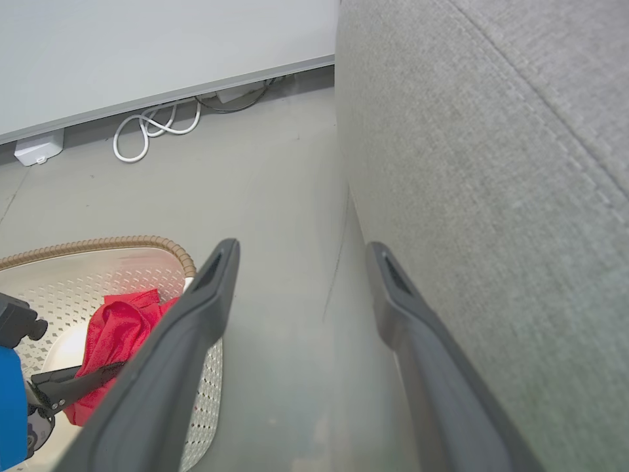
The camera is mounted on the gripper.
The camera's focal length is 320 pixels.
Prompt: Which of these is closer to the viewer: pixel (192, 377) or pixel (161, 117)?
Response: Pixel (192, 377).

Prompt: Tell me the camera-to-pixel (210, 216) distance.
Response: 20.8 inches.

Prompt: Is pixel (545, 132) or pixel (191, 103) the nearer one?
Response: Pixel (545, 132).

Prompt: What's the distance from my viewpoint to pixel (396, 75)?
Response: 7.1 inches.

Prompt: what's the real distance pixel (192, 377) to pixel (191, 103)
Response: 29.7 inches.

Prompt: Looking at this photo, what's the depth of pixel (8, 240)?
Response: 21.7 inches.

